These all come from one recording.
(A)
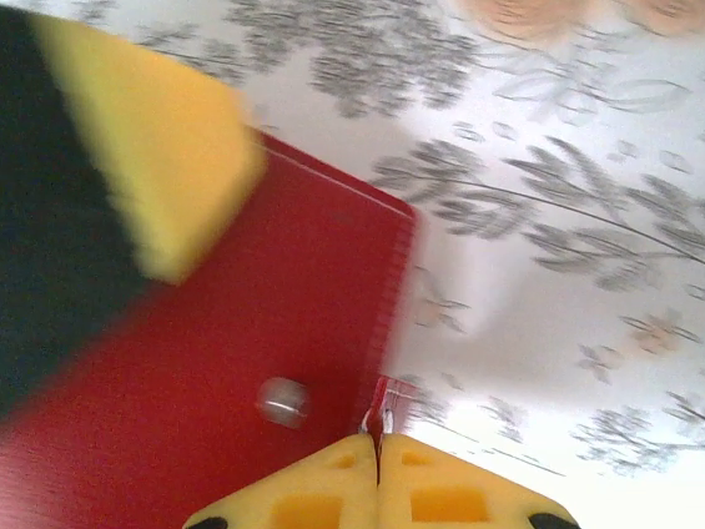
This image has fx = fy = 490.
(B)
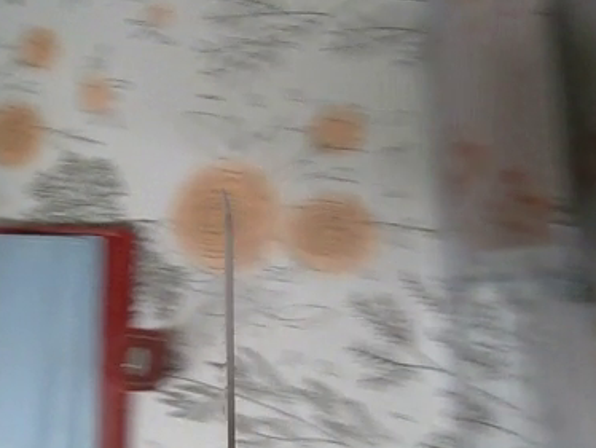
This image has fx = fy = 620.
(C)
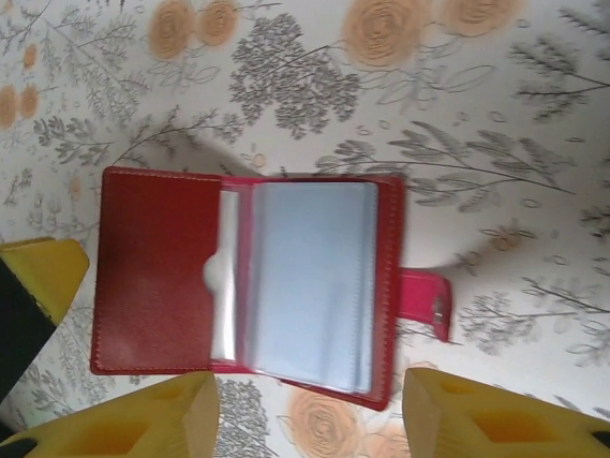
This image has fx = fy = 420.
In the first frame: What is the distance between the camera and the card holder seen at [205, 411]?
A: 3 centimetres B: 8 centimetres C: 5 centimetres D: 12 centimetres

D: 12 centimetres

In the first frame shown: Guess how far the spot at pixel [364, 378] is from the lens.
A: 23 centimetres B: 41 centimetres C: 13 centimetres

C: 13 centimetres

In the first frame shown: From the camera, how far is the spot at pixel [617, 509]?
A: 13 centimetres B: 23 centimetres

A: 13 centimetres

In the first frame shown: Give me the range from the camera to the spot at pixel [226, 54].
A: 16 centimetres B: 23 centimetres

A: 16 centimetres

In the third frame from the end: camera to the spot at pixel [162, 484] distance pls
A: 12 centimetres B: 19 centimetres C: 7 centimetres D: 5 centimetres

A: 12 centimetres

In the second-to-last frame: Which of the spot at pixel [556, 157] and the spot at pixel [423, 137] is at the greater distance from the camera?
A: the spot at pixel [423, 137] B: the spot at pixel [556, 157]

A: the spot at pixel [423, 137]

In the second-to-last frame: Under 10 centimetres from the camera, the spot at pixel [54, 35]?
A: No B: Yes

A: No

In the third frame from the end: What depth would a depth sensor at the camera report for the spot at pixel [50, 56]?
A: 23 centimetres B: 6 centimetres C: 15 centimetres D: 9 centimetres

B: 6 centimetres

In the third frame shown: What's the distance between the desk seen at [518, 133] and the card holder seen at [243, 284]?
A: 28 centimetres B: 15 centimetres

B: 15 centimetres

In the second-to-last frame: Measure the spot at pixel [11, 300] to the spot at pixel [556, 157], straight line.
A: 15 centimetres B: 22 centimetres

B: 22 centimetres

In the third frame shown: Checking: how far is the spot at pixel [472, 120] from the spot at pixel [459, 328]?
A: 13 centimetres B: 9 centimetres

B: 9 centimetres

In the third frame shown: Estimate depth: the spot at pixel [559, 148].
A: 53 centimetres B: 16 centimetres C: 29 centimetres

B: 16 centimetres

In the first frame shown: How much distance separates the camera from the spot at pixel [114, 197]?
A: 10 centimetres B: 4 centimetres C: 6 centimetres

C: 6 centimetres

